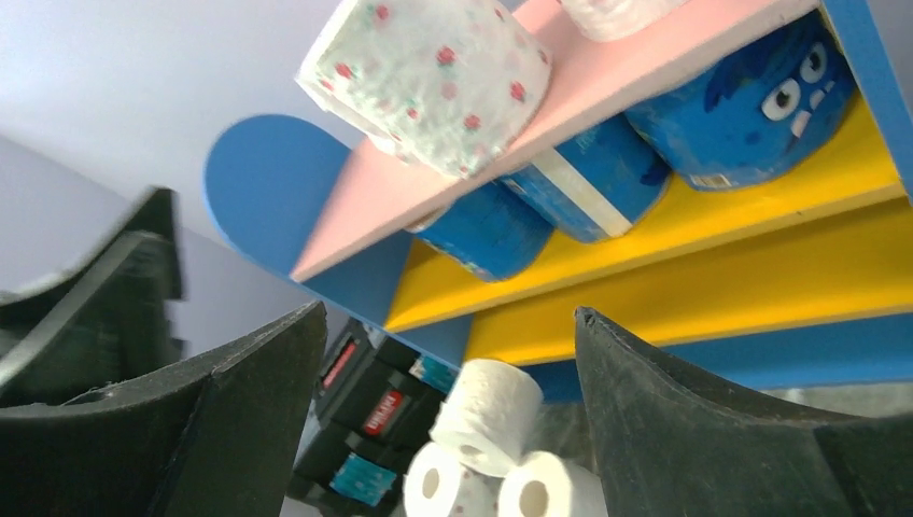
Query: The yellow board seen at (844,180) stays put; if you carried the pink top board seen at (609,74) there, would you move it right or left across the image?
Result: right
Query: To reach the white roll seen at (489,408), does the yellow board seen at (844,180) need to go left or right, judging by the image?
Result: left
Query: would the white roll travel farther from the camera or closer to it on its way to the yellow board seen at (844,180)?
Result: closer
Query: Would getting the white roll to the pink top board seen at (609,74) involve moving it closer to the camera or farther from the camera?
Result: closer
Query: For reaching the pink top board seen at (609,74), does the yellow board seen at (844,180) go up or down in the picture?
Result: up
